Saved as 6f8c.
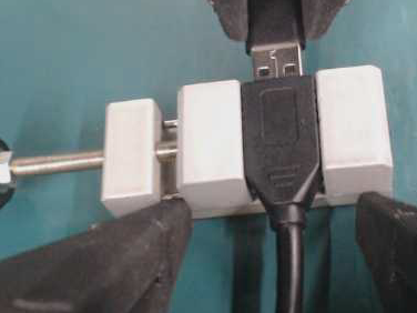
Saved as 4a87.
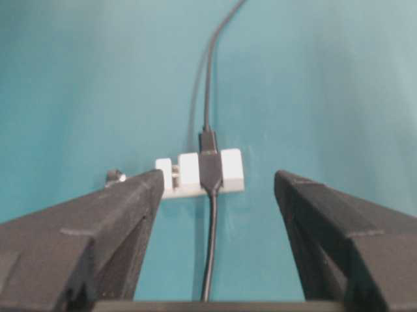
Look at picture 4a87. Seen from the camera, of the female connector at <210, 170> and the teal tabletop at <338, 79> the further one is the teal tabletop.
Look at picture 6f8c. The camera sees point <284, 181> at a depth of 6 inches.
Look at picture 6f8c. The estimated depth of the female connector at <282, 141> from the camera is 6 inches.
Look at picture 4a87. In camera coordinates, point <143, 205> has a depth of 6 inches.
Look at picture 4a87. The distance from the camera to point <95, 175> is 13 inches.
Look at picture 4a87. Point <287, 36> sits 16 inches from the camera.
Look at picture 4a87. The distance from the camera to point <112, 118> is 14 inches.
